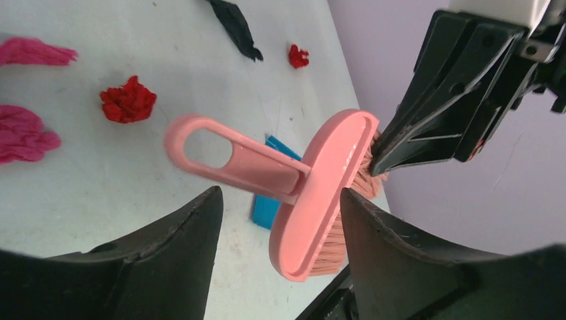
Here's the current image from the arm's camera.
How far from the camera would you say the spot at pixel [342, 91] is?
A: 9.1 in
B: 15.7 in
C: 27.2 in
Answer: C
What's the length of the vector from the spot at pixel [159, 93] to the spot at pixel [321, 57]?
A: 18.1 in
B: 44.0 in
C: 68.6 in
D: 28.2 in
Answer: A
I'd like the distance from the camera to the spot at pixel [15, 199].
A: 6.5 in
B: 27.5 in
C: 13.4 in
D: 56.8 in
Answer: A
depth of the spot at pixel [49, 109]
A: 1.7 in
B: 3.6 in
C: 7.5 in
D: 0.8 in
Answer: C
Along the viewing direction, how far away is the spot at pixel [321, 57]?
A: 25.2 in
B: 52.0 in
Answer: A
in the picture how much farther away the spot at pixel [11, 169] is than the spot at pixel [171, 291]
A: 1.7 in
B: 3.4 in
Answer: B
